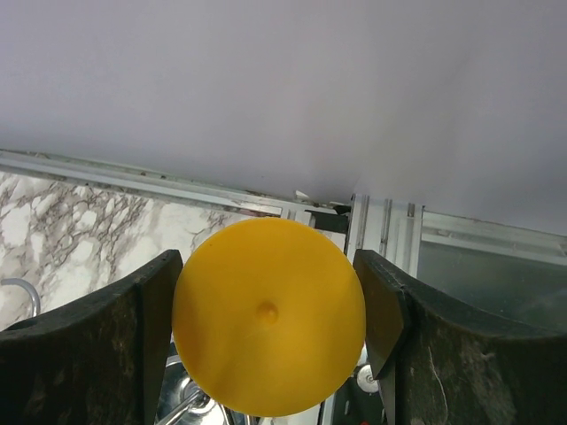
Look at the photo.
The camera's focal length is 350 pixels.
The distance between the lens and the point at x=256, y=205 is 49 cm.
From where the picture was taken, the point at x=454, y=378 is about 7 cm away.
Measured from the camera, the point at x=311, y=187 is 46 cm away.
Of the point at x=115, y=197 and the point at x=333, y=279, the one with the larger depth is the point at x=115, y=197.
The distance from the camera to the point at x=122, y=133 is 42 cm.
